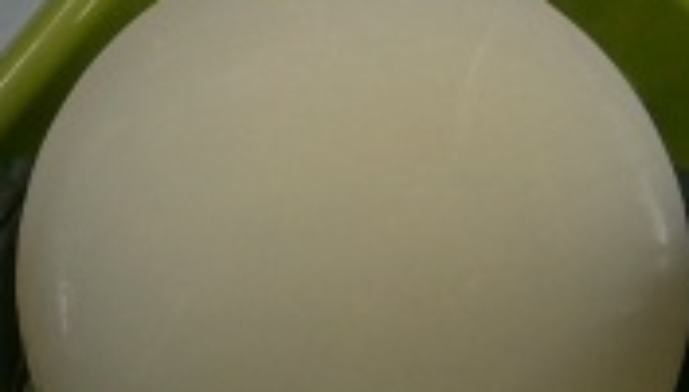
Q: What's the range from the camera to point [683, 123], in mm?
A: Somewhere near 134 mm.
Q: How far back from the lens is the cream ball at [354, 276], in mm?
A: It's about 75 mm away.
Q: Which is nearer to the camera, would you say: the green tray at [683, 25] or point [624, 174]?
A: Going with point [624, 174].
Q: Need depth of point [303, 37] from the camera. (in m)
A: Point [303, 37] sits about 0.076 m away.
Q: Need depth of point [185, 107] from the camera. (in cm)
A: Approximately 7.5 cm.
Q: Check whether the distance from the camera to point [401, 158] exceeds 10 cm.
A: No.
